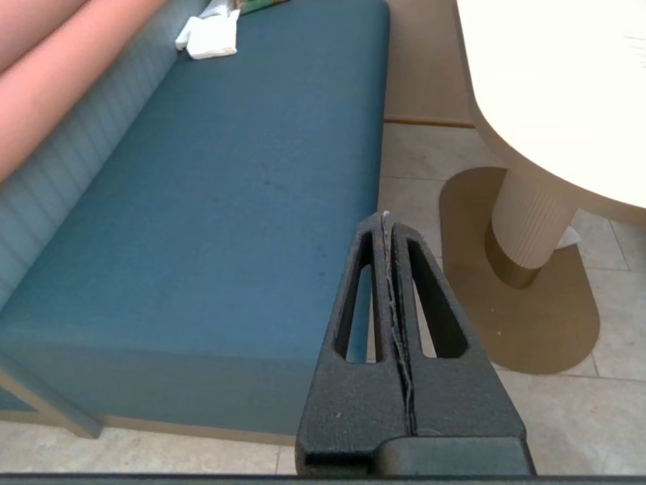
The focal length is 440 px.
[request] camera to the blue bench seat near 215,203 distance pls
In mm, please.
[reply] 767 mm
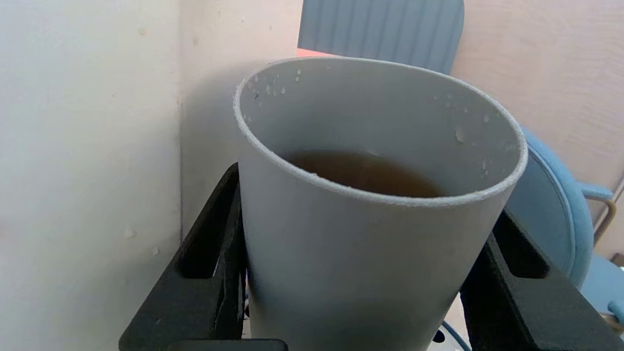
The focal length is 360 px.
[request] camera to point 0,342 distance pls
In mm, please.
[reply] 98 mm
